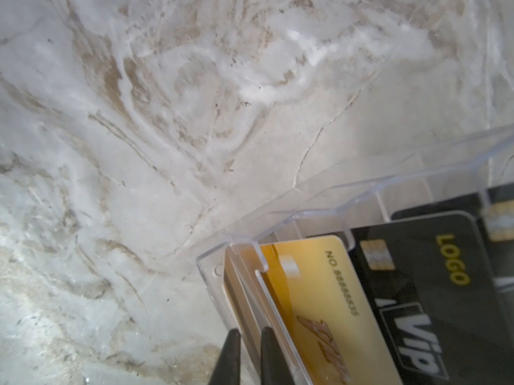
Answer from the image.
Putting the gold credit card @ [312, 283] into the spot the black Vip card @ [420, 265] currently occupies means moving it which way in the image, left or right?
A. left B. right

B

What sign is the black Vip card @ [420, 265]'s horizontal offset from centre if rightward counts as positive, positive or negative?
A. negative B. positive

B

